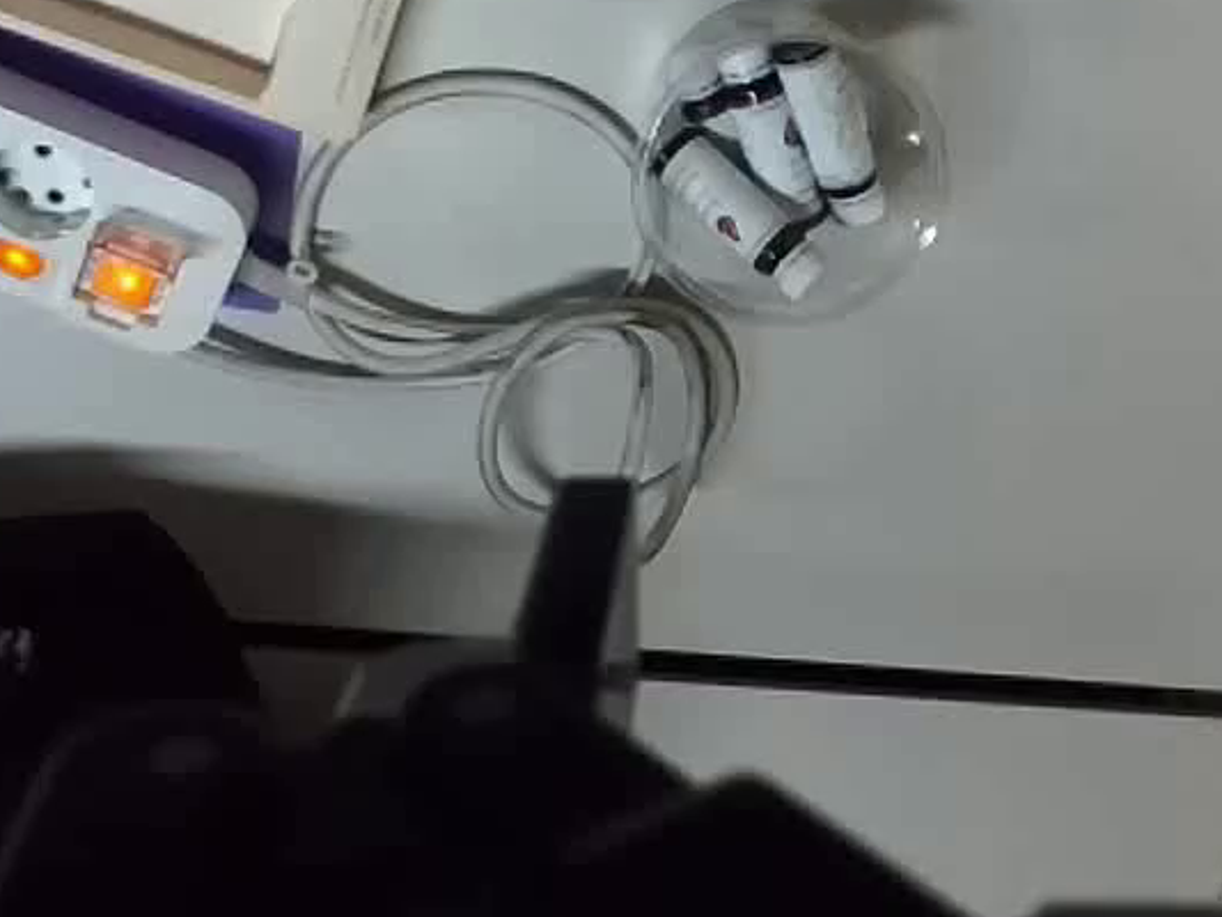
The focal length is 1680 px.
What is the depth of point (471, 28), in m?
0.648
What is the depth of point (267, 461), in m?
0.730
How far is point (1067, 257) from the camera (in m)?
0.735
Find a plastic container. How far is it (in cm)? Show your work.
Pixel: (716, 262)
Opposite edges: (640, 158), (943, 158)
Span in the image = 943 - 640 = 303 px
Physical span ≈ 12.5 cm
Depth = focal length · physical span / span in the image = 1680 · 12.5 / 303 = 69.3 cm
